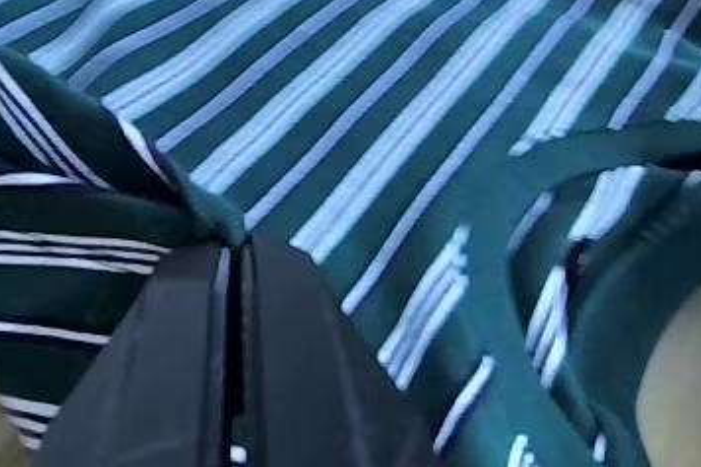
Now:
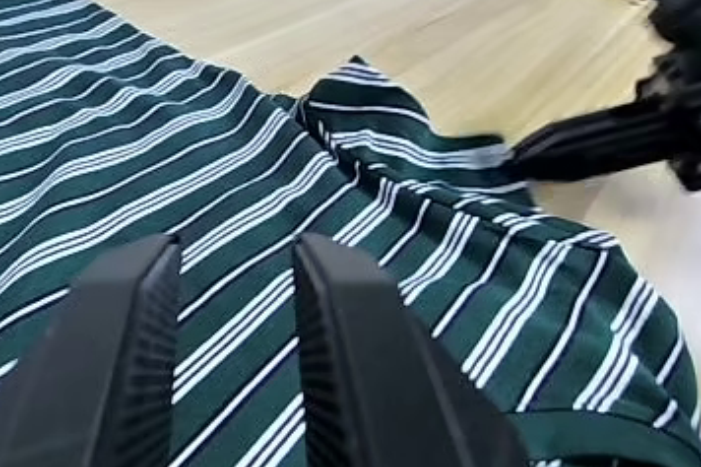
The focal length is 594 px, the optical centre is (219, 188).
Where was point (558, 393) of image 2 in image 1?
[648, 102]
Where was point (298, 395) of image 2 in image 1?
[398, 111]
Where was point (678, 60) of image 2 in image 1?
moved
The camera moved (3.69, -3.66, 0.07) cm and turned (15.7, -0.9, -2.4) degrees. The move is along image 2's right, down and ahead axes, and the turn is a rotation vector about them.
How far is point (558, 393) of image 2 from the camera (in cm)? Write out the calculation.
Match in image 1: (648, 102)
Lens distortion: small
With the camera's turn undone = (648, 102) rotated by (-15.7, 0.9, 2.4) degrees = (663, 284)
Disparity in y = 284 − 393 = -109 px
Pixels from centre = 284 − 188 = 96 px
Depth = (focal length × move down − pixels from centre × move ahead) ÷ disparity = (594 × (-3.66) − 96 × 0.07) ÷ (-109) = (-2174.04 − 6.72) ÷ (-109) = -2180.76 ÷ (-109) = 20.0 cm
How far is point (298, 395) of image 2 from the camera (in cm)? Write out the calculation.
Match in image 1: (398, 111)
Lens distortion: small
With the camera's turn undone = (398, 111) rotated by (-15.7, 0.9, 2.4) degrees = (409, 283)
Disparity in y = 283 − 395 = -112 px
Pixels from centre = 283 − 188 = 95 px
Depth = (focal length × move down − pixels from centre × move ahead) ÷ disparity = (594 × (-3.66) − 95 × 0.07) ÷ (-112) = (-2174.04 − 6.65) ÷ (-112) = -2180.69 ÷ (-112) = 19.5 cm
